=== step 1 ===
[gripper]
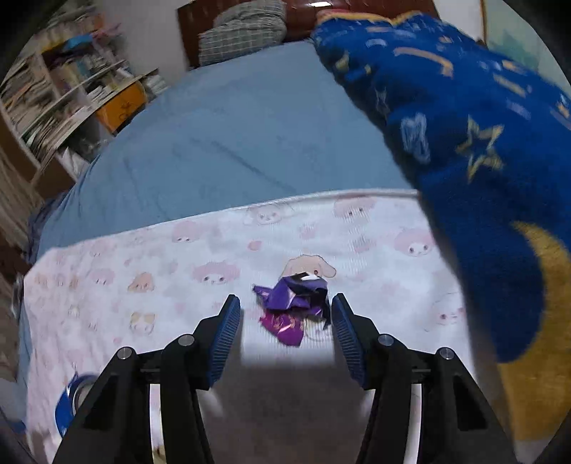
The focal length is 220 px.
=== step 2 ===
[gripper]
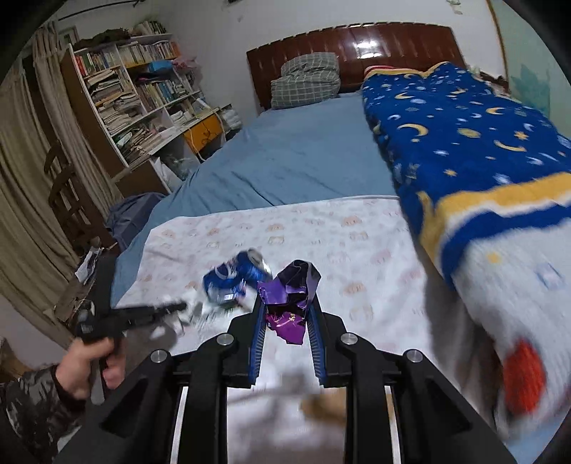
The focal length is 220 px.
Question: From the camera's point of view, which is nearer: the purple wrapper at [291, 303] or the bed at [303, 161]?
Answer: The purple wrapper.

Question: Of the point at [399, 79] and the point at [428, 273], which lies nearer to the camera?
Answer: The nearer one is the point at [428, 273].

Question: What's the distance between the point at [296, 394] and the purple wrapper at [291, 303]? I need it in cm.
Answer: Looks like 13.8 centimeters.

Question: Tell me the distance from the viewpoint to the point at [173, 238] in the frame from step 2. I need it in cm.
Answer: It's roughly 48.7 centimeters from the lens.

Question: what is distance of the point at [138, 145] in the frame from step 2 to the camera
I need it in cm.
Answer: Maybe 100.5 centimeters.

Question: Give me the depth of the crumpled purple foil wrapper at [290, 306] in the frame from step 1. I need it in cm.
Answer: 11.0 centimeters.

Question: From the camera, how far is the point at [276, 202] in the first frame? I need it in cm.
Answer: 16.1 centimeters or so.

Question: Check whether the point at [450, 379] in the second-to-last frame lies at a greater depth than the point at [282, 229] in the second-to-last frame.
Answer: Nope.

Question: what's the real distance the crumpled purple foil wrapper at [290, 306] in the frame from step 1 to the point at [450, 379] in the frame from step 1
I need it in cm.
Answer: My estimate is 8.3 centimeters.

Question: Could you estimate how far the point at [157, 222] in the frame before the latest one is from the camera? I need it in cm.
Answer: It's about 18.6 centimeters away.

